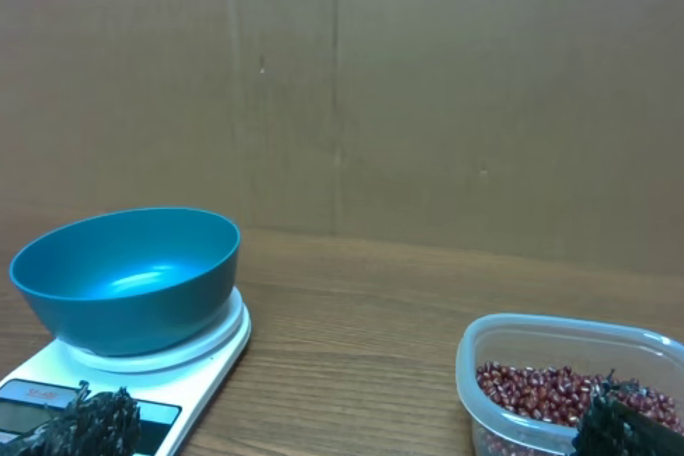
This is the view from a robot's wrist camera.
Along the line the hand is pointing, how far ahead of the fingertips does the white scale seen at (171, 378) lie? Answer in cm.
Something like 19.7 centimeters.
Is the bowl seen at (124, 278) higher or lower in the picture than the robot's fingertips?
The bowl seen at (124, 278) is higher in the picture.
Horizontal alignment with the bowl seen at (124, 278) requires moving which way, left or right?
Easy: left.
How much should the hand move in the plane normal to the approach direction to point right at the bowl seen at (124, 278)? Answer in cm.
Move the gripper 22.5 centimeters left and 12.9 centimeters down.
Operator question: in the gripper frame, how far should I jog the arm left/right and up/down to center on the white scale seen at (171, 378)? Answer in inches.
Shift 5.7 inches left and 6.2 inches down.
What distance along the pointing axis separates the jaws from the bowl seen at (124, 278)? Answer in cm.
The bowl seen at (124, 278) is 30.2 centimeters ahead.
